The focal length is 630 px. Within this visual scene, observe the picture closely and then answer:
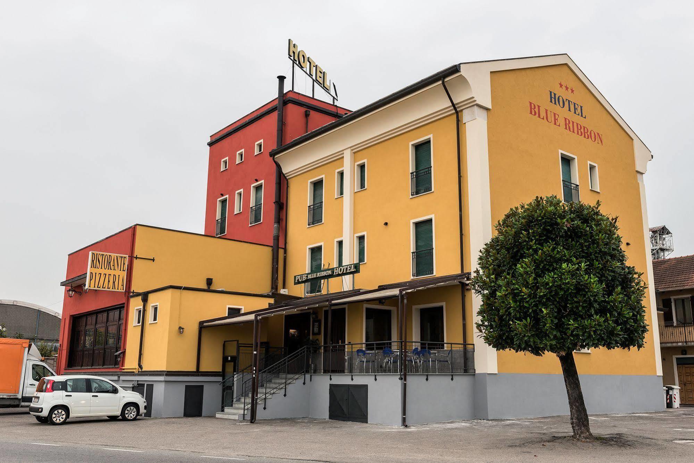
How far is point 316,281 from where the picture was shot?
25.0m

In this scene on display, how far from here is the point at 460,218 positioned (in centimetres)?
1959

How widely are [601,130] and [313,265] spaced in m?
12.8

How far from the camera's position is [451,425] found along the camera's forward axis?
16.7 meters

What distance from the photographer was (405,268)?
21359 mm

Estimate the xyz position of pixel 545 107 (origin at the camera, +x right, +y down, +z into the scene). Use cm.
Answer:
(718, -447, 2259)

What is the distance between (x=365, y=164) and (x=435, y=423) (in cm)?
1076

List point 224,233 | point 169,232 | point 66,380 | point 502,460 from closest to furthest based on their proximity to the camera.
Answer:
point 502,460
point 66,380
point 169,232
point 224,233

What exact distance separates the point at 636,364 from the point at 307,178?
49.0 ft

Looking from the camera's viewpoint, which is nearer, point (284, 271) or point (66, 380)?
point (66, 380)

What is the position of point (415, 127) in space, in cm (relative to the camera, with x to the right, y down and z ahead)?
(238, -363, 2191)

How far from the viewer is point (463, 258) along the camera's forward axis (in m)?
19.3

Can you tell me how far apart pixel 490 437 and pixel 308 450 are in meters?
4.44

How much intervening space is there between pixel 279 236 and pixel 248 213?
2964mm

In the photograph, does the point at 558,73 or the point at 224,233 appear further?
the point at 224,233

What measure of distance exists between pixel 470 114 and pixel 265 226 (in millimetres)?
12109

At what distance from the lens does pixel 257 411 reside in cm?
1908

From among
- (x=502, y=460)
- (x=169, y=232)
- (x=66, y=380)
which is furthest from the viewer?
(x=169, y=232)

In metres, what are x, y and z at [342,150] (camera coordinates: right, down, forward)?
(-0.18, -3.23, 24.81)

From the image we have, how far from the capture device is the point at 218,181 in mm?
32938

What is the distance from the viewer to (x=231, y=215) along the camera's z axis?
31.6 meters

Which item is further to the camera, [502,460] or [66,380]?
[66,380]

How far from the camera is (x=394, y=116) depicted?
2234cm
